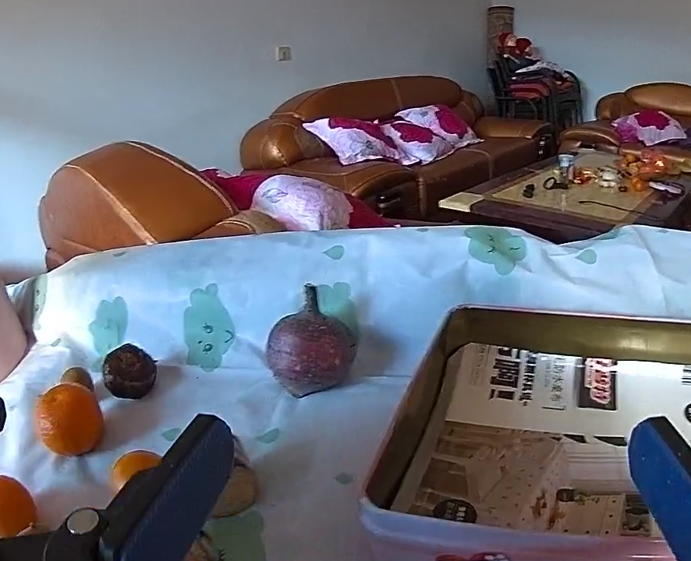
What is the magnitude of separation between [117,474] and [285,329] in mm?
127

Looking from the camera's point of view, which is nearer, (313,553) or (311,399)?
(313,553)

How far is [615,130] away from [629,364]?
3.471 metres

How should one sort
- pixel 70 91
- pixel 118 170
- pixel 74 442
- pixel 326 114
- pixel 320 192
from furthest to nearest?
pixel 326 114 → pixel 70 91 → pixel 320 192 → pixel 118 170 → pixel 74 442

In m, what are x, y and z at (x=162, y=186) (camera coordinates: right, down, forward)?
(-0.495, -0.246, 1.201)

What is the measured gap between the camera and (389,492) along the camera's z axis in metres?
0.191

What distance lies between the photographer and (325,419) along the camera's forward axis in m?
0.263

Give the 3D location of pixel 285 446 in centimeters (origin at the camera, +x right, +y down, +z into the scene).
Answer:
(-3.5, 8.8, 24.7)

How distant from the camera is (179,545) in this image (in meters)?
0.079

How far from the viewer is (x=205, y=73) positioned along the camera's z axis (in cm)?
240.3

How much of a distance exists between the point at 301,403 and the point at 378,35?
135.83 inches

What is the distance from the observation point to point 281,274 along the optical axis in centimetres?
32.9

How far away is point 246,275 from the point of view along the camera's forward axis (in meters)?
0.336

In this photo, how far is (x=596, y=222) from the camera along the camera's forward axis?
1366 millimetres

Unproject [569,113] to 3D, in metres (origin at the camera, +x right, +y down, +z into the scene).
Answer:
(1.918, -1.490, 3.684)

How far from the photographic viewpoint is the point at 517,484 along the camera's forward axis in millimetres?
197

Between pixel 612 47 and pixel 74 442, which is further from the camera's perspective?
pixel 612 47

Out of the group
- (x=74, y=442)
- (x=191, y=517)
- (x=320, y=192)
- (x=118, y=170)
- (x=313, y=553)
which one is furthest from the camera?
(x=320, y=192)

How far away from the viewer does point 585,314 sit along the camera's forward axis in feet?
0.781

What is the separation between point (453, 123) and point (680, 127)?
1.701 meters

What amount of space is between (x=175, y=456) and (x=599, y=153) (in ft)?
9.055

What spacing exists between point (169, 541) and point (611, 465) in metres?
0.201

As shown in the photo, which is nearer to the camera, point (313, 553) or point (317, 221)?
point (313, 553)
